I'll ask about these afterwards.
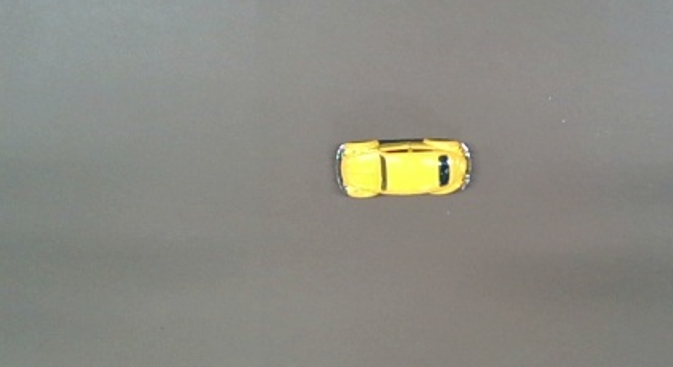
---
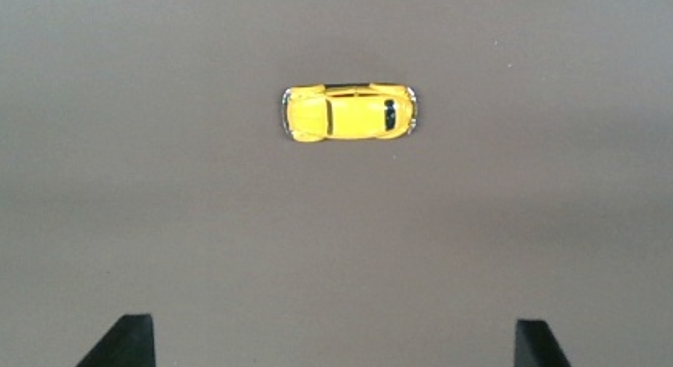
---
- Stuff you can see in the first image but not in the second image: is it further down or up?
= up
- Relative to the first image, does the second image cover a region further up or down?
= down
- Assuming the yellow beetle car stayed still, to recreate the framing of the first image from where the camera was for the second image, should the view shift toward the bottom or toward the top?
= toward the top
